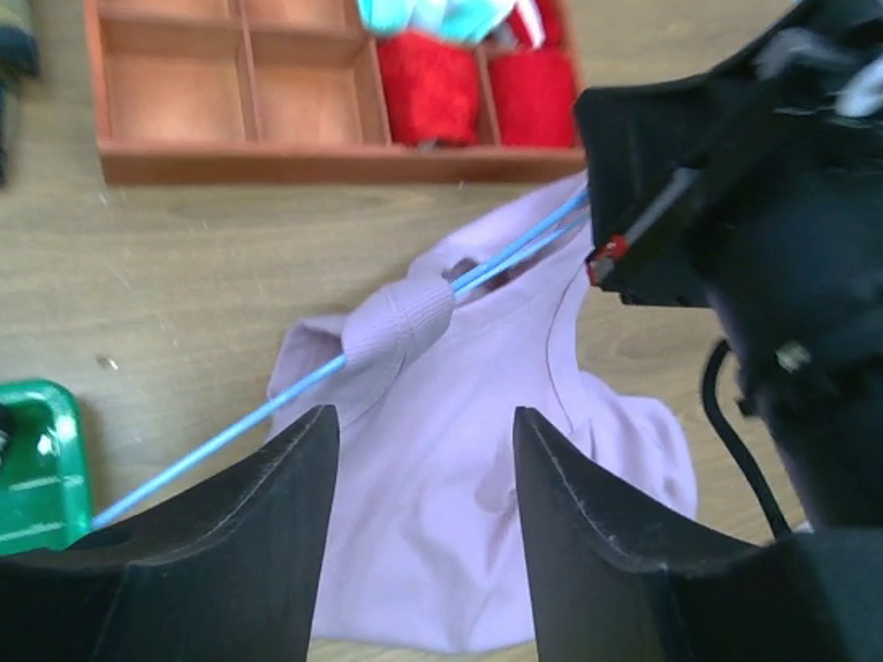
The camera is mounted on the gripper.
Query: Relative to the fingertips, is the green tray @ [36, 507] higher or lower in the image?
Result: lower
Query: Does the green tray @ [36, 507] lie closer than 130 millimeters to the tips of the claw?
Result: nope
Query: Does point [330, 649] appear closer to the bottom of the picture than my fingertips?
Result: yep
